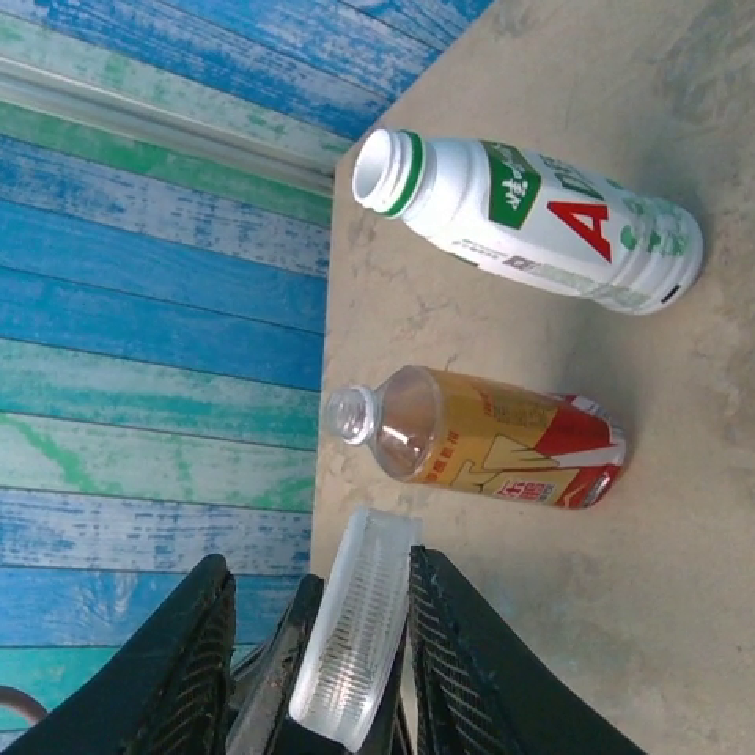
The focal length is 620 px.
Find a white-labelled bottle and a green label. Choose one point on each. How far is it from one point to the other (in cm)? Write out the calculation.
White-labelled bottle: pixel (554, 227), depth ≈ 29.9 cm
Green label: pixel (516, 181), depth ≈ 28.7 cm
Gap across the image ≈ 2.9 cm
Depth gap = 29.9 - 28.7 = 1.2 cm
Distance = √(gap across the image² + depth gap²) = √(2.9² + 1.2²) = 3.1 cm
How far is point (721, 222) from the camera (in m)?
0.34
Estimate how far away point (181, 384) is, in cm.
76.1
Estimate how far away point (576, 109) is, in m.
0.45
